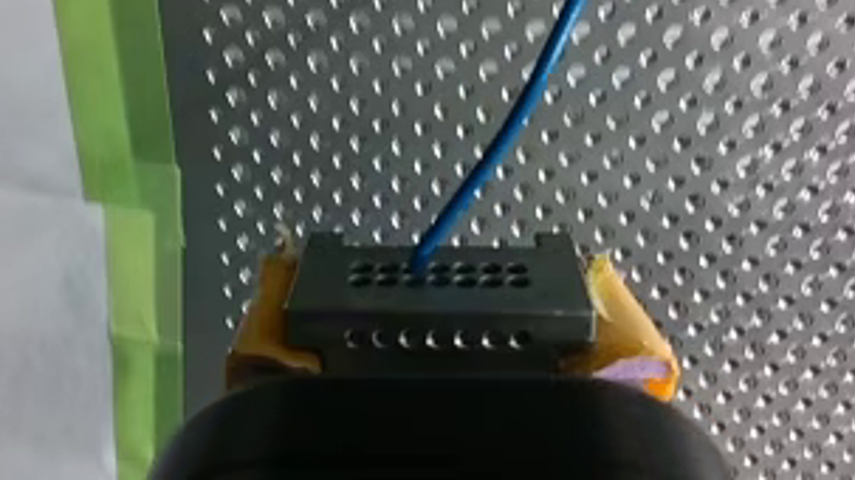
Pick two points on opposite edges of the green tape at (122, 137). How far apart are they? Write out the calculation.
Actual size ≈ 4.8 cm
Edge pixels: (77, 142), (170, 132)
Apparent size = √((170 - 77)² + (142 - 132)²) = 94 px
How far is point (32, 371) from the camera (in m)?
0.49
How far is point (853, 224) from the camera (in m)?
0.40
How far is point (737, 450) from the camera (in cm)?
45.4
